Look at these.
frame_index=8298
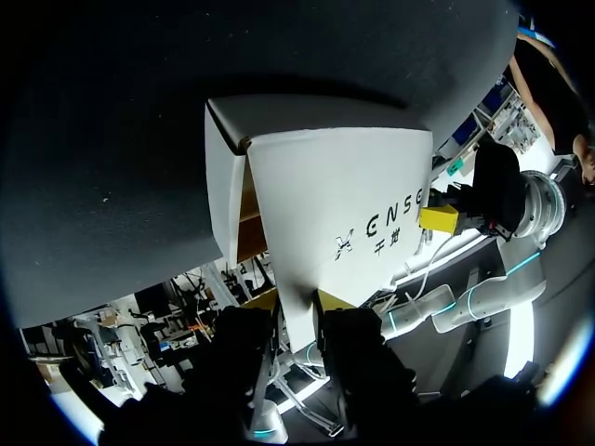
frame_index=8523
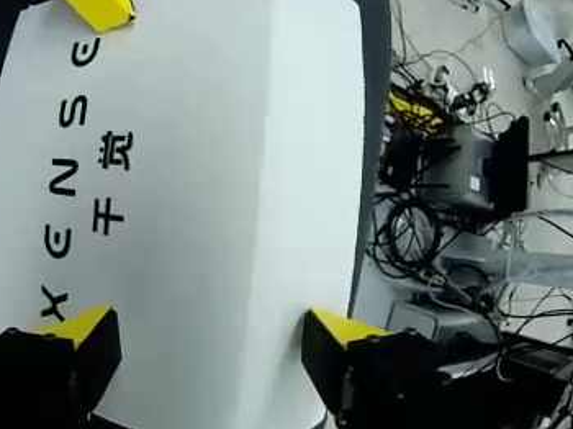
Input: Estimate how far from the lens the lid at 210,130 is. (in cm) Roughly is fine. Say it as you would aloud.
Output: ten centimetres
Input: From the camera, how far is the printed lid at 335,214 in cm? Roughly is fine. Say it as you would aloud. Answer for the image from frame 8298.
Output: nine centimetres
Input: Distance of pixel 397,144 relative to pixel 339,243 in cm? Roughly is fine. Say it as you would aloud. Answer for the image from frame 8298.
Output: seven centimetres
